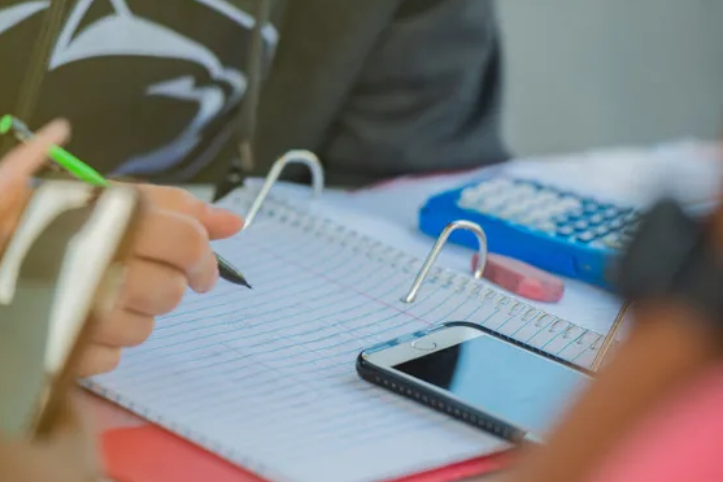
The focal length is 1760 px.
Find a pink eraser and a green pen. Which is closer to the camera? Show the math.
Pink eraser: at (521, 278), depth ~ 88.9 cm
Green pen: at (95, 179), depth ~ 77.5 cm
Depths: 77.5 < 88.9
Closer to the camera: green pen
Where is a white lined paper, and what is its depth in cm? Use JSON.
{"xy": [308, 356], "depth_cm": 75.9}
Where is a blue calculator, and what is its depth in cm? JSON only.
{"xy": [536, 226], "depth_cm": 94.6}
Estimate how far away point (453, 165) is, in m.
1.127
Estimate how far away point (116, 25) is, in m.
0.985
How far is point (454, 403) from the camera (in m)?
0.720
